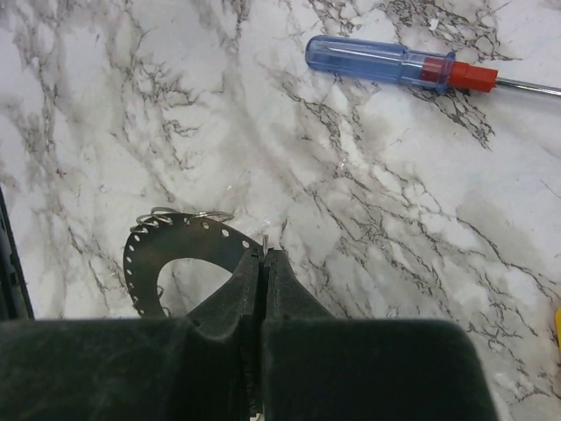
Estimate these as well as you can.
depth of the spot at pixel (536, 228): 0.19 m
the spot at pixel (456, 19) z distance from camera: 0.22 m
the spot at pixel (270, 34) observed depth: 0.27 m
the spot at pixel (252, 148) distance from lens: 0.26 m
depth at the spot at pixel (309, 157): 0.24 m
distance from camera to the spot at pixel (365, 99): 0.23 m
depth to the spot at pixel (447, 280): 0.20 m
